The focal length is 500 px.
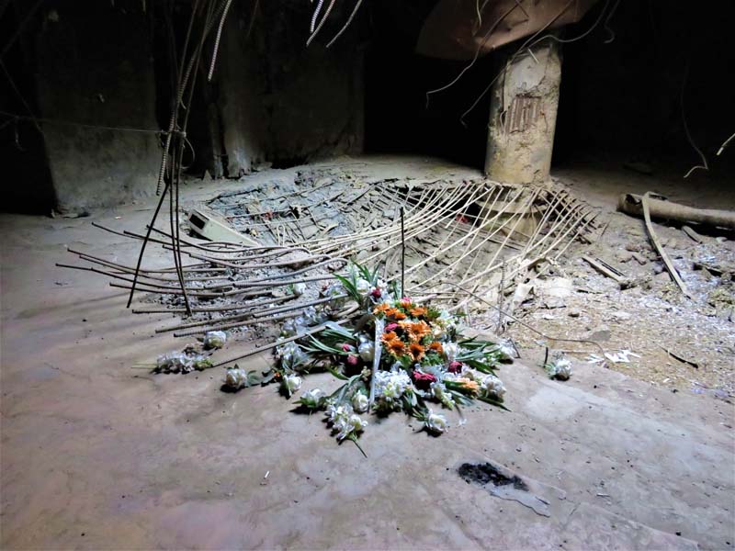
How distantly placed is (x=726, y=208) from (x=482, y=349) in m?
3.32

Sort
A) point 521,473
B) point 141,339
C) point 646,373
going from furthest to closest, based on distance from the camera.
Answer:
point 646,373 > point 141,339 > point 521,473

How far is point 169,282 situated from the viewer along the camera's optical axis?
218 cm

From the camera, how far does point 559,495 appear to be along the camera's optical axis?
111 cm

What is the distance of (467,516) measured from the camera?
1038mm

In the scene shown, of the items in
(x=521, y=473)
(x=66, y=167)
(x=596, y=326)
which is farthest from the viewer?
(x=66, y=167)

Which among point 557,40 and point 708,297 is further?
point 557,40

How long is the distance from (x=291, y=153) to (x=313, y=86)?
2.36 feet

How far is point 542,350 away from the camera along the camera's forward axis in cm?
226

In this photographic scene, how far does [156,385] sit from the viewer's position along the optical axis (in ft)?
4.94

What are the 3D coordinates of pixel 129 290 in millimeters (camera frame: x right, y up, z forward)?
(-1053, -67, 2199)

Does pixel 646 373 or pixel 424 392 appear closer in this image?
pixel 424 392

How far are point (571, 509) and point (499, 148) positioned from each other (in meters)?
3.66

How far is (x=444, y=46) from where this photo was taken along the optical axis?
4.32 meters

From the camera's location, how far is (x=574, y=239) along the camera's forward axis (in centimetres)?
371

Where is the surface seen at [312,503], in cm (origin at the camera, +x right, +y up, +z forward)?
(-12, -49, 106)

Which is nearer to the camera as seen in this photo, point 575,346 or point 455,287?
point 575,346

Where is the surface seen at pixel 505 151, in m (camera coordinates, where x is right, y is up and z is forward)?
(1.18, 1.06, 4.26)

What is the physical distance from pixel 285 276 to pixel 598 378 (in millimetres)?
1315

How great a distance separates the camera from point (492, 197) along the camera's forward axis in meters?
4.16

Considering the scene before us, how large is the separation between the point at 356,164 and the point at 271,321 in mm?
3375

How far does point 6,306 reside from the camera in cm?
202

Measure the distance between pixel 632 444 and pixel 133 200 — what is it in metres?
3.84
